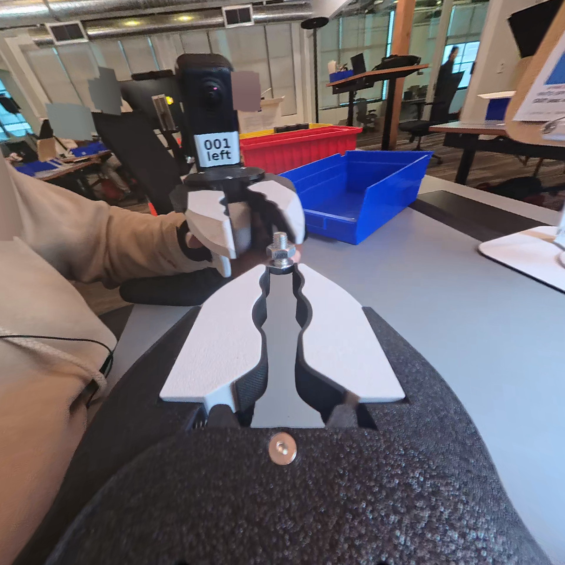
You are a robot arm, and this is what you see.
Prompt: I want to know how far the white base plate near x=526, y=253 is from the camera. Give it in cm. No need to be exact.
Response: ~34 cm.

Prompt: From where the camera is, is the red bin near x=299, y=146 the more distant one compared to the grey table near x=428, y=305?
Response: Yes.

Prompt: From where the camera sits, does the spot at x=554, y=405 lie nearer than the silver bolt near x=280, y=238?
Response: No.

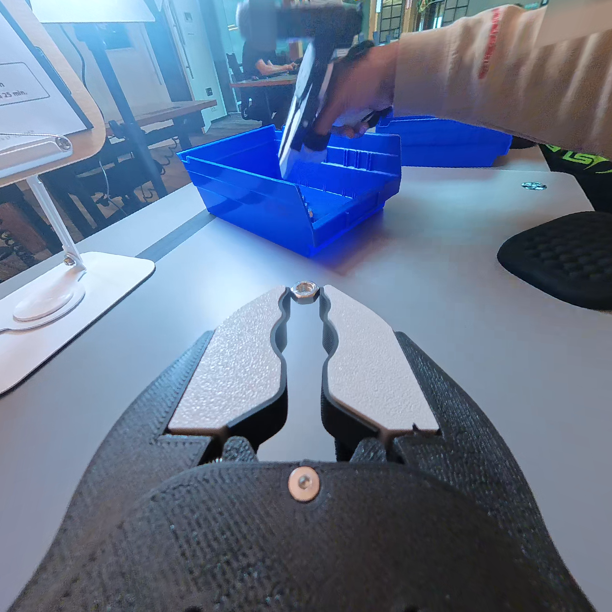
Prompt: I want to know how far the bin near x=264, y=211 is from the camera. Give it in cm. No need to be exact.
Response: ~35 cm.

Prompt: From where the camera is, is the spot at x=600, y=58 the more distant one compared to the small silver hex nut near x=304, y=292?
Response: Yes.

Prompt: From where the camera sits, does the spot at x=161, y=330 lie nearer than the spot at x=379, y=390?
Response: No.

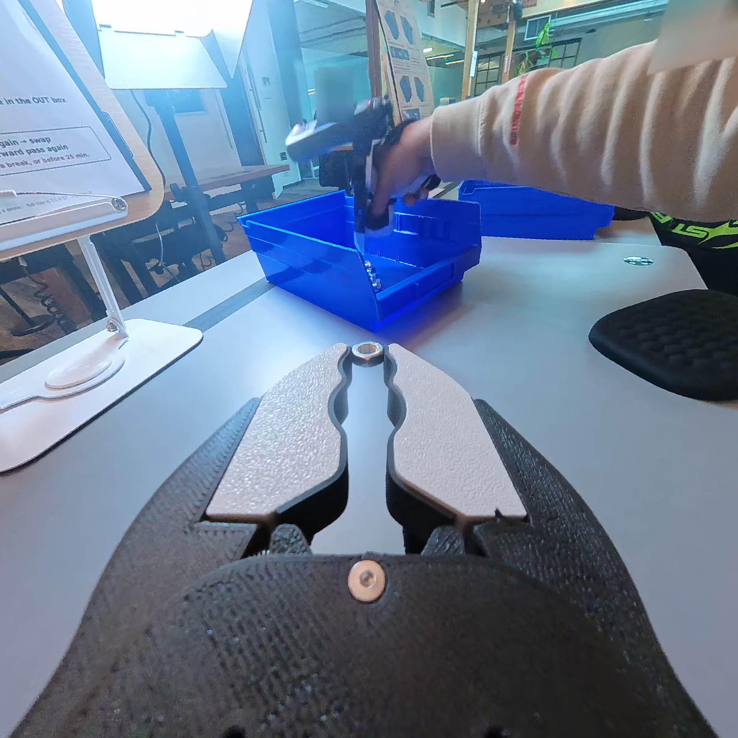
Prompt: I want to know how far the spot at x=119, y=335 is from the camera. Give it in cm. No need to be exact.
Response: ~41 cm.

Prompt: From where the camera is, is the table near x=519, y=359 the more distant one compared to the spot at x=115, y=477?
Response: Yes.

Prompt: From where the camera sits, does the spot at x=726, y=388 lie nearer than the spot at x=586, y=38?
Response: Yes.

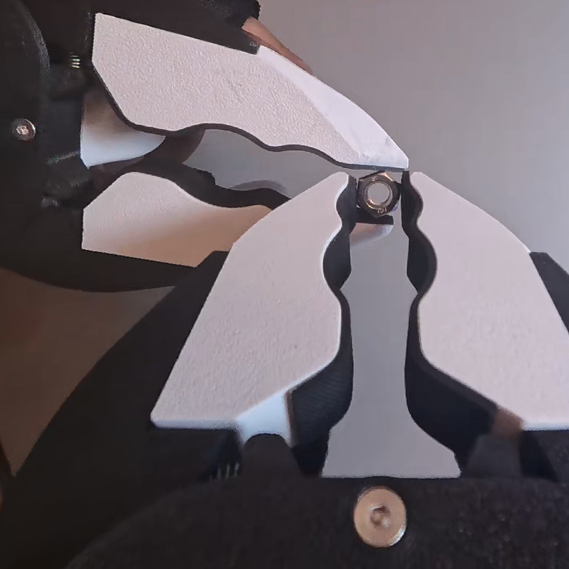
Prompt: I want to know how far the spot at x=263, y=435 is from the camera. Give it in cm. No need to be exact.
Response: ~7 cm.

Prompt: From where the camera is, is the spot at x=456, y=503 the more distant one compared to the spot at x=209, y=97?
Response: No.

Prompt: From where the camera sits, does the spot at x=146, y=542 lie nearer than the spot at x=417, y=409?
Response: Yes.

